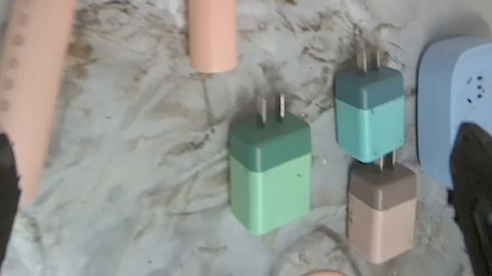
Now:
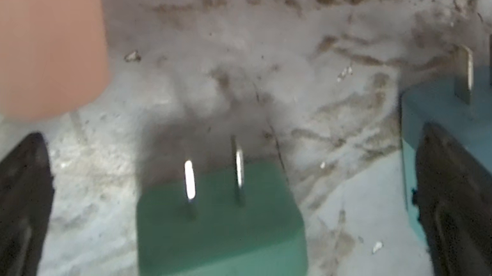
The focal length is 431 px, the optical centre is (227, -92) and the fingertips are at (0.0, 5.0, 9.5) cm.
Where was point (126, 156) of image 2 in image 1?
[224, 108]
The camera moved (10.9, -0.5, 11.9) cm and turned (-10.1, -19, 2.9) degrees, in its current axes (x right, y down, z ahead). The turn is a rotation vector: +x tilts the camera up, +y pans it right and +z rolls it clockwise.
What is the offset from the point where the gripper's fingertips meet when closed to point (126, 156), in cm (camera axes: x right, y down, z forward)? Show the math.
Match in image 1: (224, 108)
Lens distortion: small
With the camera's turn undone = (224, 108) rotated by (10.1, 19, -2.9) degrees = (376, 26)
Shift in x = 376 - 126 = 250 px
Pixels from centre = 376 - 227 = 149 px
Depth = (focal length · move right - pixels from centre · move ahead) / shift = (431 · 10.9 - 149 · 11.9) / 250 = (4697.9 - 1773.1) / 250 = 2924.8 / 250 = 11.7 cm
Right of the camera ≈ -2.7 cm
Down from the camera ≈ 6.3 cm
From the fingertips = (right, down, depth) - fingertips = (-2.7, 6.3, 11.7) - (0.0, 5.0, 9.5) = (-2.7, 1.3, 2.2) cm
Between the fingers? no
